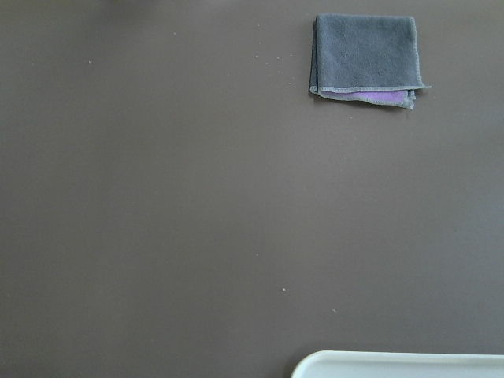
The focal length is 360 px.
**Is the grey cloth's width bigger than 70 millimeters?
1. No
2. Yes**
2. Yes

